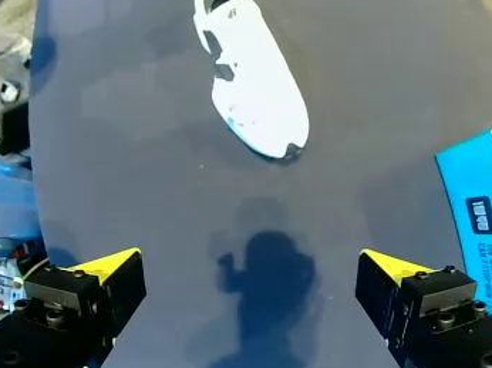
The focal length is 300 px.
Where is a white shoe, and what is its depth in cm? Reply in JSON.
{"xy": [258, 101], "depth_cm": 36.1}
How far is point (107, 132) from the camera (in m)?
0.432
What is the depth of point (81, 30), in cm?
48.2
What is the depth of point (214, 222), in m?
0.398
